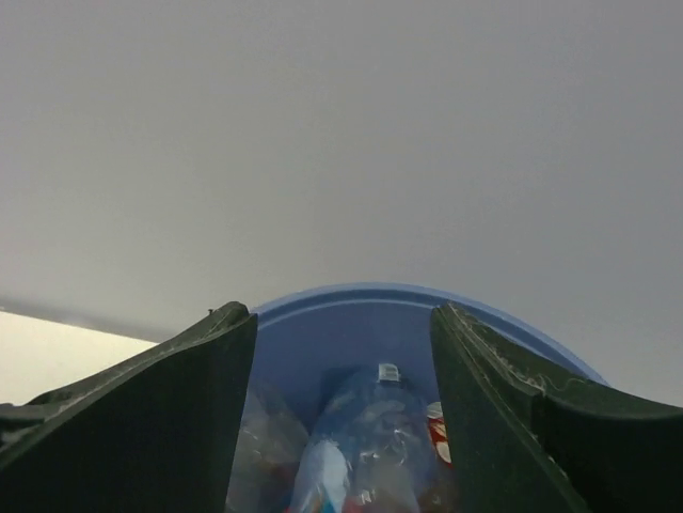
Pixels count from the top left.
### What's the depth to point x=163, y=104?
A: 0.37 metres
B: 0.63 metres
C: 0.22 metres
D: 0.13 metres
A

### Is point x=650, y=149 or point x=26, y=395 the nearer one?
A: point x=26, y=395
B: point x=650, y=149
B

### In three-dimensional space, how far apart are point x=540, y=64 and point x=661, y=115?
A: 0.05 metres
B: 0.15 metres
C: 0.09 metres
C

